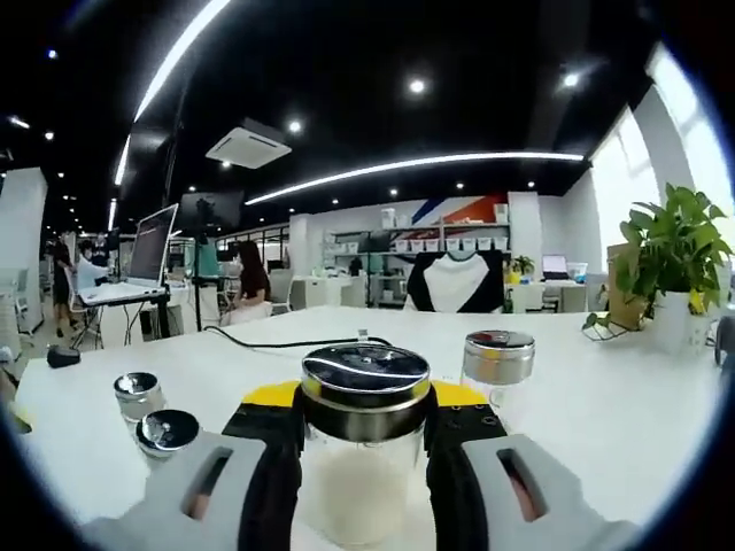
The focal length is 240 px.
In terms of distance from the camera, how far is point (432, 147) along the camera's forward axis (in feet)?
11.459

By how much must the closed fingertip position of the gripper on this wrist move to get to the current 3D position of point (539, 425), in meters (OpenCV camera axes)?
(0.179, 0.109, 0.048)

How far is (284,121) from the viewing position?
8.550ft

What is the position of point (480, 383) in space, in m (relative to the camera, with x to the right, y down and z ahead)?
(0.075, 0.071, 0.134)

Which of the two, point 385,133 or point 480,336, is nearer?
point 480,336

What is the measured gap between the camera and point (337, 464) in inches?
3.25

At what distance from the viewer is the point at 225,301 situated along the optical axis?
2245mm

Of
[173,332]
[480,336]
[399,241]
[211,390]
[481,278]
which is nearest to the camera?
[480,336]

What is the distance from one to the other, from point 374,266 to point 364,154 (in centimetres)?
193.2

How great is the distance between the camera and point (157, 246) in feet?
1.630

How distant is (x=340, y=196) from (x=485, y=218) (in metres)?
3.393

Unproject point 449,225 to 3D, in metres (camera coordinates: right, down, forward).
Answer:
(1.730, -1.028, 4.720)

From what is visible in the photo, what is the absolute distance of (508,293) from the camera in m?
2.246

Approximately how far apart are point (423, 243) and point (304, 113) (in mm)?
3462

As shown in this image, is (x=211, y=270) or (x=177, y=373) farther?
(x=211, y=270)

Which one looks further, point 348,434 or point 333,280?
point 333,280

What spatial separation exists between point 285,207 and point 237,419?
6.049m

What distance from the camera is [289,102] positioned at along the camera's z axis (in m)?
2.244

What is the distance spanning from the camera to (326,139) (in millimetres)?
3224

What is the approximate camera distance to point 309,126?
2.834 meters

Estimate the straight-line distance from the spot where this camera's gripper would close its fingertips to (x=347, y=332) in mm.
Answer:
520

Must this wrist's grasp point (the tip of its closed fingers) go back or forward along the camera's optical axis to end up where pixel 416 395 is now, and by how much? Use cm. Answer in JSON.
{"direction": "back", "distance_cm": 4.3}

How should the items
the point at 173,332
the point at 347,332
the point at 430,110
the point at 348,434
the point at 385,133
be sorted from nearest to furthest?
the point at 348,434
the point at 347,332
the point at 173,332
the point at 430,110
the point at 385,133

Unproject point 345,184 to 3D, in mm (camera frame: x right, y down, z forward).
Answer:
(-455, -2029, 5119)

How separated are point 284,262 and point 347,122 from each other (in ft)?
12.356

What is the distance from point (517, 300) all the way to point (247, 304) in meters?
2.677

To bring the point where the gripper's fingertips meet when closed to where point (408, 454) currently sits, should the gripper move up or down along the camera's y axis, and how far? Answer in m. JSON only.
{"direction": "down", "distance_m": 0.025}
